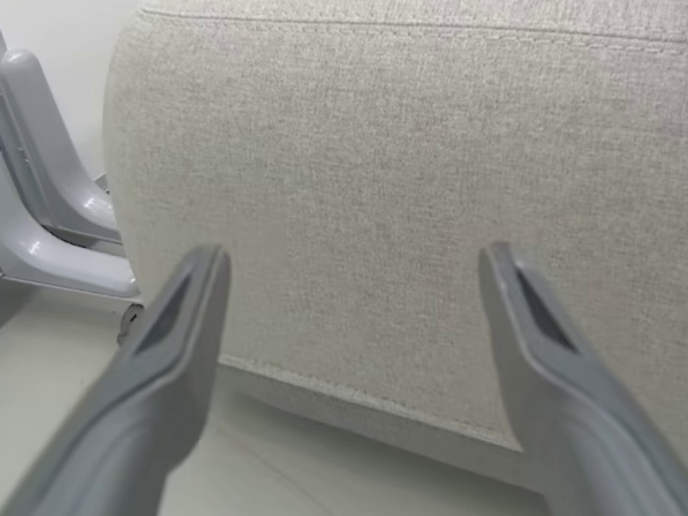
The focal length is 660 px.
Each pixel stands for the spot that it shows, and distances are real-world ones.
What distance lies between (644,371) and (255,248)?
199 millimetres

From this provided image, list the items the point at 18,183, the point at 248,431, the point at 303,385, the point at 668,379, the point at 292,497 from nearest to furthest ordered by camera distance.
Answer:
the point at 668,379 → the point at 303,385 → the point at 292,497 → the point at 248,431 → the point at 18,183

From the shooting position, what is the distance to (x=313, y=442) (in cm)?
52.2

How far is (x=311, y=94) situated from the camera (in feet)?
0.973

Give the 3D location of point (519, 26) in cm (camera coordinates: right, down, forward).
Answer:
(7.1, -9.4, 25.8)

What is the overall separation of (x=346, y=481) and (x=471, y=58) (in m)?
0.339

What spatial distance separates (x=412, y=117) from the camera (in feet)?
0.911

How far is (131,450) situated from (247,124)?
25.9cm

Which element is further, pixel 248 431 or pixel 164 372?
pixel 248 431

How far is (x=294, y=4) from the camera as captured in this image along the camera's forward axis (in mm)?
306

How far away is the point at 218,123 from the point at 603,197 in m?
0.185

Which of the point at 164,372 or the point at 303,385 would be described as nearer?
the point at 164,372

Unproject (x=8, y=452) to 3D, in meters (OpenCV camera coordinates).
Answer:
(-0.269, 0.156, 0.546)

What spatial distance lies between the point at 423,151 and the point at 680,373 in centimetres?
14.6

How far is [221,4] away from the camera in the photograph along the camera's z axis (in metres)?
0.327

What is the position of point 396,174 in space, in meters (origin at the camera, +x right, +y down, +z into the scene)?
(0.024, -0.037, 0.290)

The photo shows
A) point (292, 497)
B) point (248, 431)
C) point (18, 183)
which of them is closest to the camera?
point (292, 497)

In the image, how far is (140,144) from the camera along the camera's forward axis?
1.199ft

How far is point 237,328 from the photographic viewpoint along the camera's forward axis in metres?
0.404

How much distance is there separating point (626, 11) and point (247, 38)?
0.171m

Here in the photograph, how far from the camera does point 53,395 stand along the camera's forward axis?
0.589 metres

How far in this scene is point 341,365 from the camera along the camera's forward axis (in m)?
0.378

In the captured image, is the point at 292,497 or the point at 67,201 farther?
the point at 67,201
